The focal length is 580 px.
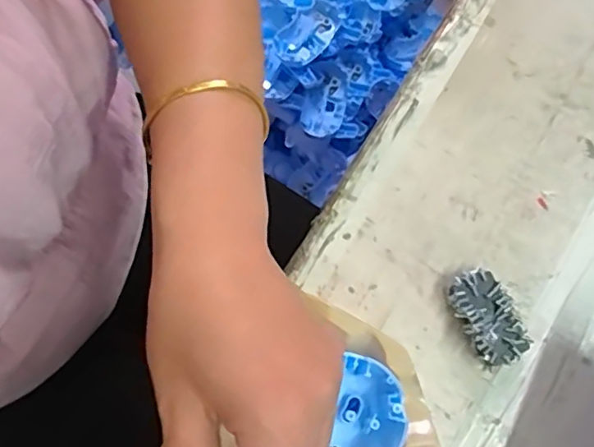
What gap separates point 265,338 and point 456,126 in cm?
22.6

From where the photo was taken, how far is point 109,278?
0.411m

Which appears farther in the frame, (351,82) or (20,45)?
(351,82)

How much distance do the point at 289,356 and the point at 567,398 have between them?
212 millimetres

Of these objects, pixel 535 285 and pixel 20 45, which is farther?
pixel 535 285

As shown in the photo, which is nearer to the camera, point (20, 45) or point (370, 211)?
point (20, 45)

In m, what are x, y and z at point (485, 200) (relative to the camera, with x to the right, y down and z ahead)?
(0.118, -0.015, 0.362)

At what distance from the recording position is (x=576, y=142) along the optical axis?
1.232 feet

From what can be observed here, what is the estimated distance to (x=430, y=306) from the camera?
0.346 meters

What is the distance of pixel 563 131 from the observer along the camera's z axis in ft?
1.237

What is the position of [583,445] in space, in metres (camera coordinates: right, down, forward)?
(0.163, 0.126, 0.330)

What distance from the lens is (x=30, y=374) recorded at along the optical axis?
388mm

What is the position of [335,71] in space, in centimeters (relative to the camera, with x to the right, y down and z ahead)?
(5.9, -23.5, 90.1)

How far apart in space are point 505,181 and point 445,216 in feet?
0.151

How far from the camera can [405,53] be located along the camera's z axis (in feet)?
3.333

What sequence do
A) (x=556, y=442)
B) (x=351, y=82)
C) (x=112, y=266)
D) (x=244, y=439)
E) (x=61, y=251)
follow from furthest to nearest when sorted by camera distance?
(x=351, y=82) > (x=112, y=266) > (x=61, y=251) > (x=556, y=442) > (x=244, y=439)

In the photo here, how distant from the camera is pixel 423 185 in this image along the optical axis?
364mm

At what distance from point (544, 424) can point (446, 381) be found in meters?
0.061

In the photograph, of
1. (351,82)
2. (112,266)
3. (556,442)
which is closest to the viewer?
(556,442)

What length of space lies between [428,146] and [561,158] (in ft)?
0.284

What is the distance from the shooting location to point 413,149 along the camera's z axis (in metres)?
0.369

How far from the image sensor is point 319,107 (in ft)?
2.954

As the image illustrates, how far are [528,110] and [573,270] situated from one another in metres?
0.108
